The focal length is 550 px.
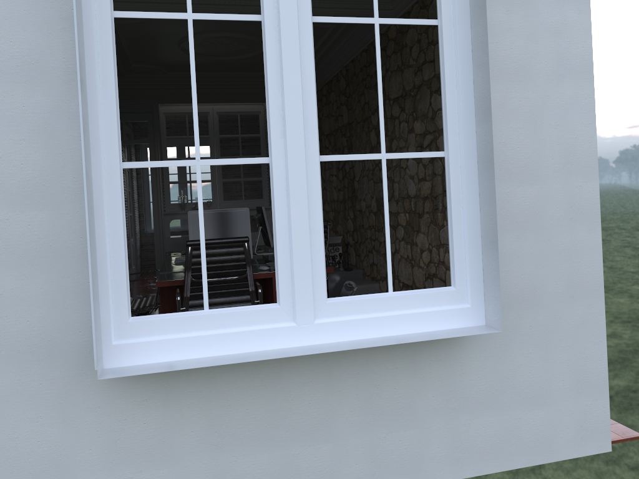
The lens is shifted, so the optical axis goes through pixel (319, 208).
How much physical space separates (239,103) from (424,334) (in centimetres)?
637

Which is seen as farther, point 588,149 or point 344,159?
point 588,149

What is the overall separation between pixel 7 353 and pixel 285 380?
1.04 metres

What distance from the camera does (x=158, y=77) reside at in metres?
7.27

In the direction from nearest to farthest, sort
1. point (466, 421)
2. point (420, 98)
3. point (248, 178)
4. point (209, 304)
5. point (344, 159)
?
point (344, 159)
point (466, 421)
point (209, 304)
point (420, 98)
point (248, 178)

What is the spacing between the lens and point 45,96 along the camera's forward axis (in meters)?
2.04

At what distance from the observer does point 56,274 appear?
204cm

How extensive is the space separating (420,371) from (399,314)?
0.34 m

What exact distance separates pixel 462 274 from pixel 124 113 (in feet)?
20.1

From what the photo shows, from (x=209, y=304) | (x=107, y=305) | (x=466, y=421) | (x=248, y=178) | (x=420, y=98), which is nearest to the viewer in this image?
(x=107, y=305)

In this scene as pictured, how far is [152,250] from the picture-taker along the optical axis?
36.1 ft

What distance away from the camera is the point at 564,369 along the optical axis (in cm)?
255

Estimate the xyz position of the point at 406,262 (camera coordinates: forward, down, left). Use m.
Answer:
(4.88, 0.47, -0.77)

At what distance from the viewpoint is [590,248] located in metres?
2.58

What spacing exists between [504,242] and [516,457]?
0.97m

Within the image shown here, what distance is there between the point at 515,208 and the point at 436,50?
1.97m

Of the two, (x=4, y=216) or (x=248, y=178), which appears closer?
(x=4, y=216)

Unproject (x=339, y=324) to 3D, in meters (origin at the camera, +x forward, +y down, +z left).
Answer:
(2.15, 0.45, -0.08)

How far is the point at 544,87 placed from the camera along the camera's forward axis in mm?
2520

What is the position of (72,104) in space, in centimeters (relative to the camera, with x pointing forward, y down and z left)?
(206, -39, 92)

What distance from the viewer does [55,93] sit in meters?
2.04

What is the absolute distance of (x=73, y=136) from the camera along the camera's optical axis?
2.06 metres
